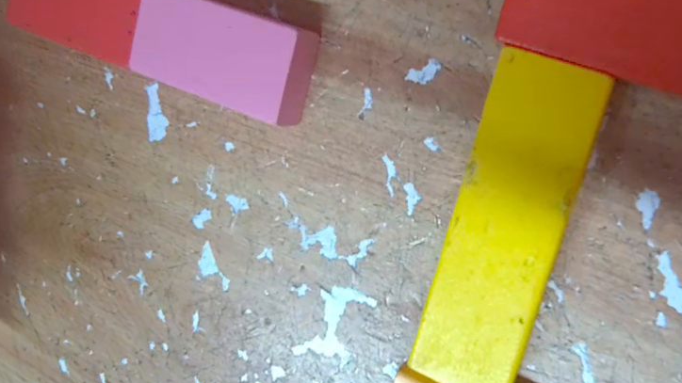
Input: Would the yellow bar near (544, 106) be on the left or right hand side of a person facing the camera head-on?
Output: left
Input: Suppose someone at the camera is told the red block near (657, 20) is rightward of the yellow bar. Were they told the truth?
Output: yes
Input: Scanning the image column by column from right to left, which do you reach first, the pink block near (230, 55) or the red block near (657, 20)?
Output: the red block
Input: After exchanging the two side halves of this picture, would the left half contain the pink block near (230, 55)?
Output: no
